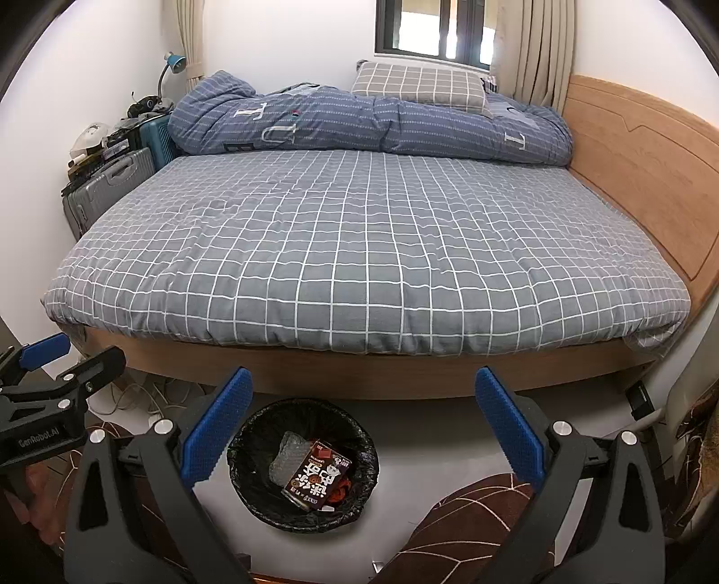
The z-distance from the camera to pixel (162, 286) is 38.3cm.
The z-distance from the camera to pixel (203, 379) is 52.1cm.
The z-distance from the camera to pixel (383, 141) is 95.4cm.
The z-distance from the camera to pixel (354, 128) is 90.8cm.
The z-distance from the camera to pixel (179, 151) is 103.8cm.
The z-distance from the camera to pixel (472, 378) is 48.9cm.
